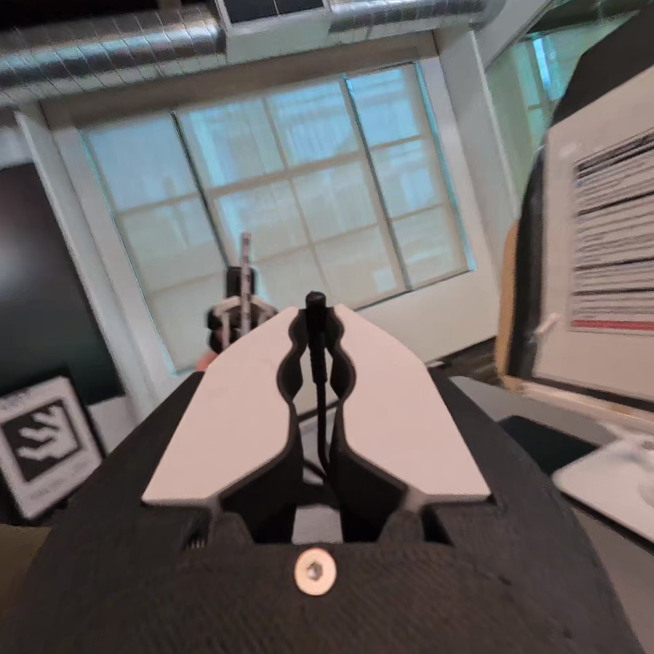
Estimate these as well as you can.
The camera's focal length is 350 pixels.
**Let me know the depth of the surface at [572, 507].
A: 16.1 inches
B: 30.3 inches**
A

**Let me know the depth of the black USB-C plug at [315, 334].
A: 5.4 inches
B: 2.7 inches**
A

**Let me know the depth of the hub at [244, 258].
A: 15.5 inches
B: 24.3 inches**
A

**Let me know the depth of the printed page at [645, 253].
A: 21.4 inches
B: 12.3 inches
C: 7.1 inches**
B

